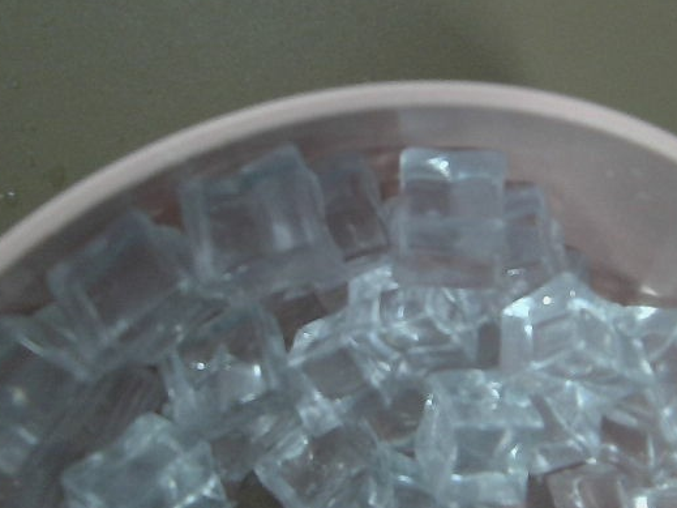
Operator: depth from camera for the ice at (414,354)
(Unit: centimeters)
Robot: 14.0
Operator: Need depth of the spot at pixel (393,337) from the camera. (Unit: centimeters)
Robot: 13.8
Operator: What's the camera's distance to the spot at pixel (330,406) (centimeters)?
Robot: 14.6
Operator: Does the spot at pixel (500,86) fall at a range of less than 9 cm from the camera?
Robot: no
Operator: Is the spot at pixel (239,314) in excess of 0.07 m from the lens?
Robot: yes
